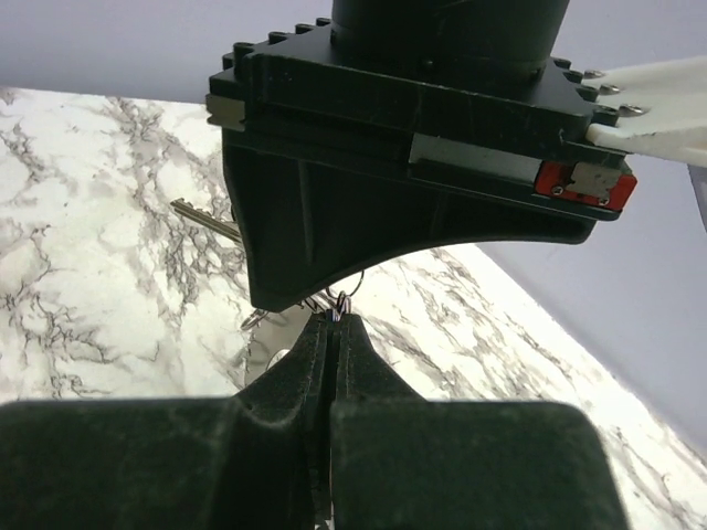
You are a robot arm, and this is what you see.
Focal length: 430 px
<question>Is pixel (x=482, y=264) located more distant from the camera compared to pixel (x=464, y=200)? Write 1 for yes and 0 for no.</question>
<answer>1</answer>
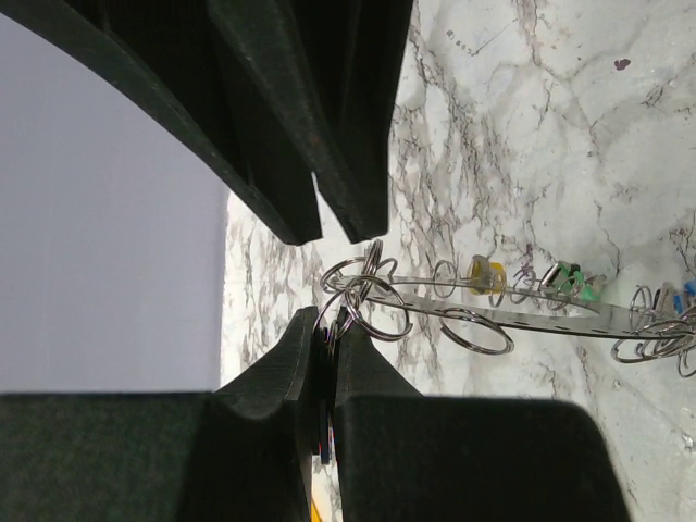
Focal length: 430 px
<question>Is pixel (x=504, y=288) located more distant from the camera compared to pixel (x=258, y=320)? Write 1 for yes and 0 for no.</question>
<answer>0</answer>
